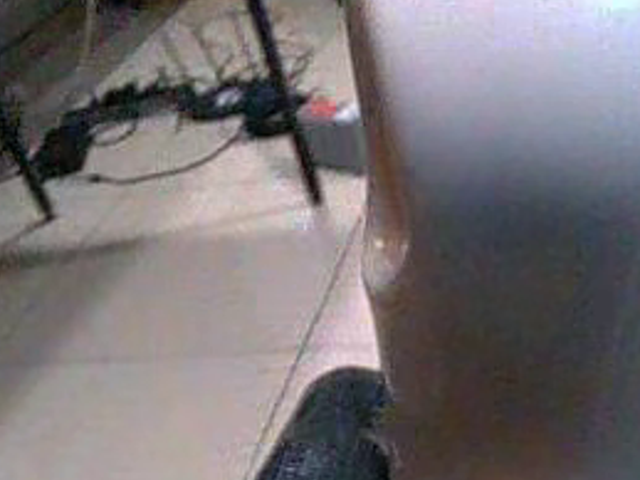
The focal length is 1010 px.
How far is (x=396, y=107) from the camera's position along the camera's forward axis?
0.06m

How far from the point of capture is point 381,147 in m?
0.06

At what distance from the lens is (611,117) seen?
57 millimetres

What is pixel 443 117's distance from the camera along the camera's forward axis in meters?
0.06

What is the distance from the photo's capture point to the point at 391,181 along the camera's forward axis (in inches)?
2.44

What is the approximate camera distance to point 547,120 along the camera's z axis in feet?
0.19

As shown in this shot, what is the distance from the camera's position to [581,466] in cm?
6.1

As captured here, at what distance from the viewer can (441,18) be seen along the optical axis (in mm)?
60
